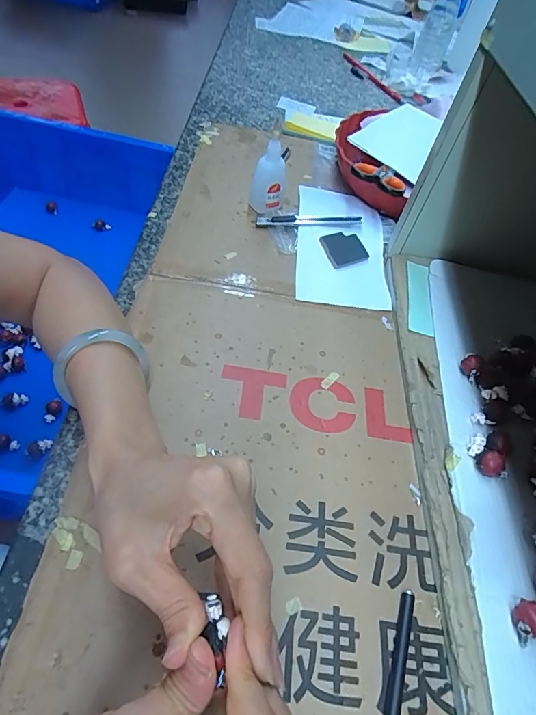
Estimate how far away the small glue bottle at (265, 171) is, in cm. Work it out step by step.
Opposite edges: (278, 139), (260, 215)
Real size ≈ 9.1 cm
Size in pixels = √((278 - 260)² + (215 - 139)²) = 78 px
Focal length ≈ 420 px
Distance = focal length · real size / size in pixels = 420 · 9.1 / 78 = 49.0 cm
